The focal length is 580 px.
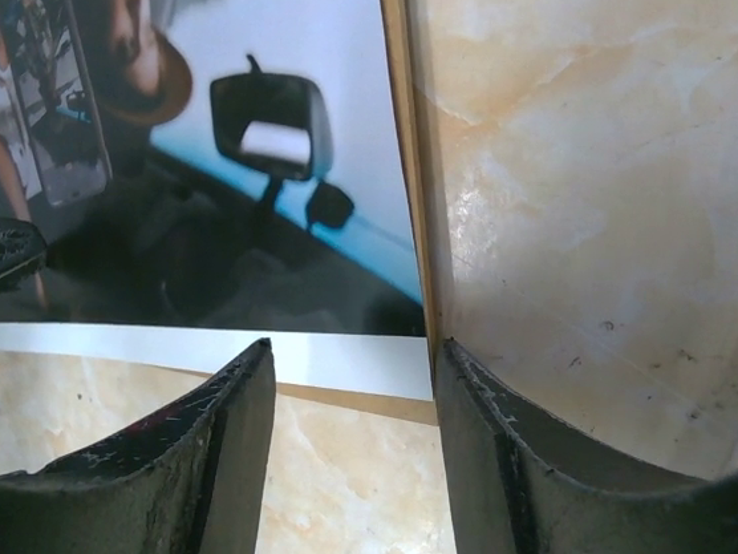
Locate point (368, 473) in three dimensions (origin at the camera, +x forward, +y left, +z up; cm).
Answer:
(18.0, 0.0, -6.2)

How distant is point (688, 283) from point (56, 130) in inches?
10.25

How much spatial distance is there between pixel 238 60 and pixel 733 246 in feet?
0.47

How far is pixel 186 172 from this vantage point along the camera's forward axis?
0.664 feet

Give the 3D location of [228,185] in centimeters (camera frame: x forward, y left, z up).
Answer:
(18.9, 4.6, 3.0)

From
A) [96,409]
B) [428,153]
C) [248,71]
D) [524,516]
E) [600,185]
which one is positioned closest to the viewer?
[524,516]

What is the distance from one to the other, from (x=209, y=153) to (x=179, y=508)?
0.14m

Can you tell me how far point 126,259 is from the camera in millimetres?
242

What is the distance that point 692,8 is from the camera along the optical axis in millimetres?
105

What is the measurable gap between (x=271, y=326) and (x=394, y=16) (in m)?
0.10

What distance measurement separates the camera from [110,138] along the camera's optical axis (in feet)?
0.76

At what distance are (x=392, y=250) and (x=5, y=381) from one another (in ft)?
1.10

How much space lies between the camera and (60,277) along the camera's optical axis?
285 mm

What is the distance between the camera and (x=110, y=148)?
0.23m

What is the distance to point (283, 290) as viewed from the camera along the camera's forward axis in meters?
0.18

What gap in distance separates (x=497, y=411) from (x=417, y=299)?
59 millimetres

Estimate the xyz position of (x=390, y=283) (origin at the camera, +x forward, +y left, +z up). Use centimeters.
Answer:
(15.6, -0.6, -0.2)

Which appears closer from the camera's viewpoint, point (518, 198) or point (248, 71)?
point (518, 198)

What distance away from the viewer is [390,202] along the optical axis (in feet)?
0.50

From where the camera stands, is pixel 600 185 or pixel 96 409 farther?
pixel 96 409

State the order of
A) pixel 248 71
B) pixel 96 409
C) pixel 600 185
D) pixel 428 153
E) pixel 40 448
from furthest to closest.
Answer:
1. pixel 40 448
2. pixel 96 409
3. pixel 248 71
4. pixel 428 153
5. pixel 600 185

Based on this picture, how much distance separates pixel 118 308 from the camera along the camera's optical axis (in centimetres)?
25.3
